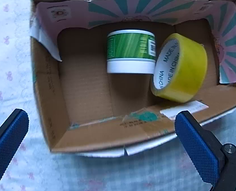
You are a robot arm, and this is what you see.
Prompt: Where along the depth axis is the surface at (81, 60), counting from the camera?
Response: around 25.1 centimeters

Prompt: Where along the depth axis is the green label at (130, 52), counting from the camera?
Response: around 20.6 centimeters

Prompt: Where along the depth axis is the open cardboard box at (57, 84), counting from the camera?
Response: around 22.4 centimeters

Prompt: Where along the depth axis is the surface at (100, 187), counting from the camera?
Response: around 27.5 centimeters

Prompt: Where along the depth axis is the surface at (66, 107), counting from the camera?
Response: around 24.7 centimeters

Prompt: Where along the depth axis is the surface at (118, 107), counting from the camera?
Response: around 27.0 centimeters

